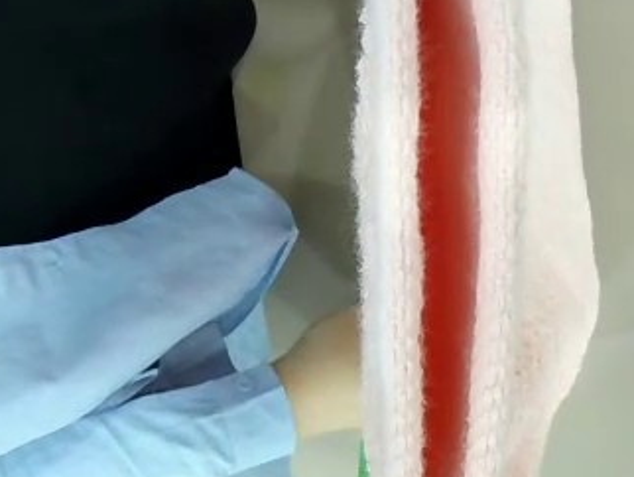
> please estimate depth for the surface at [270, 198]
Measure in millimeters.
Approximately 484 millimeters.
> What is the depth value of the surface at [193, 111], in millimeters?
Around 495 millimeters.
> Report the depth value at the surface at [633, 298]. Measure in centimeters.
Somewhere near 45.1 centimeters.
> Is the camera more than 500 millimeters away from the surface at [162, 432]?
Nope
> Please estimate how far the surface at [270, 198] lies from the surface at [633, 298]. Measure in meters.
The distance is about 0.257 meters.
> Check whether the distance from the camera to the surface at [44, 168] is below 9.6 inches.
Nope
